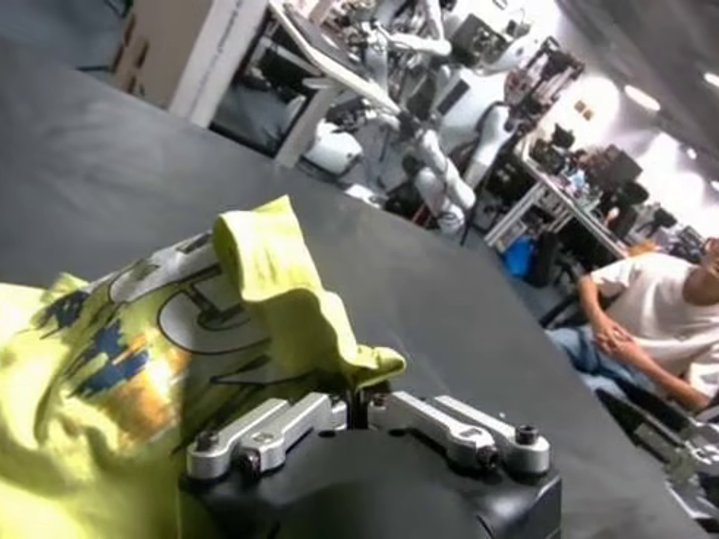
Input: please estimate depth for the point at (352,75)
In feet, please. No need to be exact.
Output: 5
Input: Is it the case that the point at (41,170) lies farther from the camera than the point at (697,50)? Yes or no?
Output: no
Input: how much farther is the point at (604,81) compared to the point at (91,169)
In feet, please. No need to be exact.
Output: 17
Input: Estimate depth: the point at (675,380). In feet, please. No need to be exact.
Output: 5
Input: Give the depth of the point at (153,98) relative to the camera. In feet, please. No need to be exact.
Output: 4
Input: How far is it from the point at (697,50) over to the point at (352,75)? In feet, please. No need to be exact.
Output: 17
